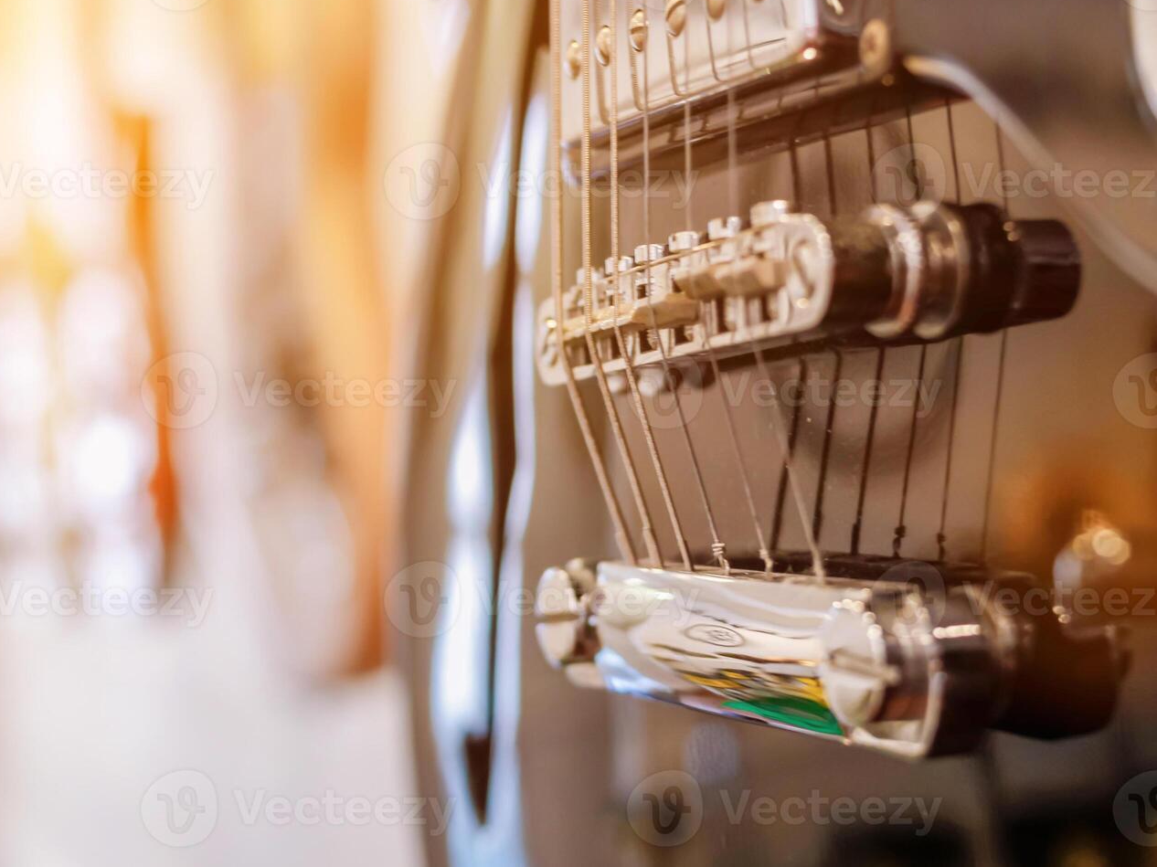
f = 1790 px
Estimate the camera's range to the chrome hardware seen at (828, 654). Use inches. ~10.3 inches.
